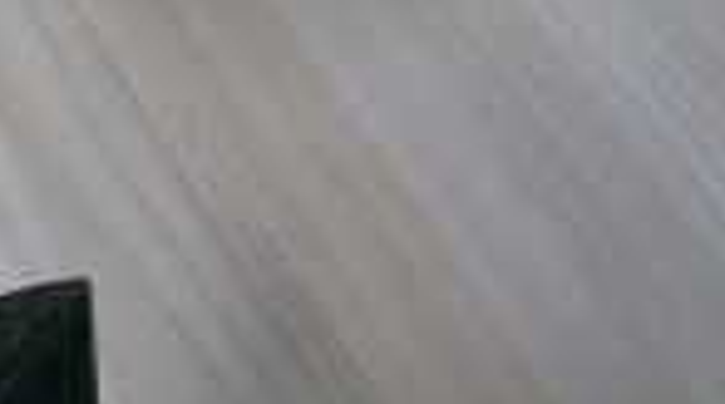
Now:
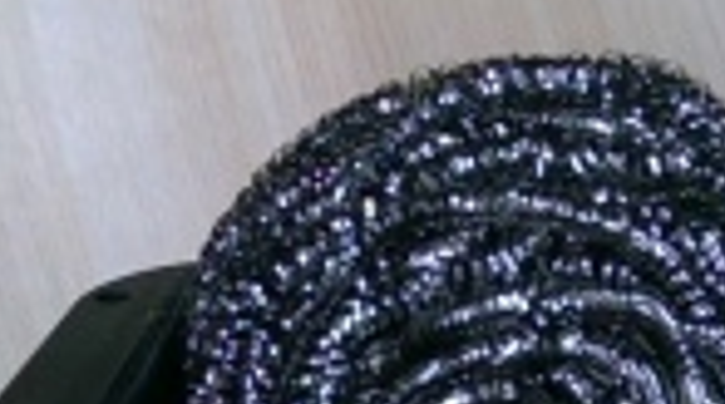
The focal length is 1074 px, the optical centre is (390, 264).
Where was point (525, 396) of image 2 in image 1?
moved
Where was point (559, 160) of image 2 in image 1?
moved
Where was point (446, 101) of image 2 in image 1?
moved
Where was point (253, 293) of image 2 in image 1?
moved
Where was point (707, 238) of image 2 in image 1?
moved
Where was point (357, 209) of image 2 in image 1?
moved
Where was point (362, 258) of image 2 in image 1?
moved
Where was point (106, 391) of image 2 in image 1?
on the gripper
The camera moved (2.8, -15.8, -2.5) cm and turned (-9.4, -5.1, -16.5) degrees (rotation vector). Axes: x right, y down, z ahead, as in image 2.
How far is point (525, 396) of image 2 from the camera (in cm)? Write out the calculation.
In image 1: it moved, so can't triangulate
Depth ≈ 7.2 cm
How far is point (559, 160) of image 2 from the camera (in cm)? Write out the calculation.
In image 1: it moved, so can't triangulate
Depth ≈ 7.5 cm
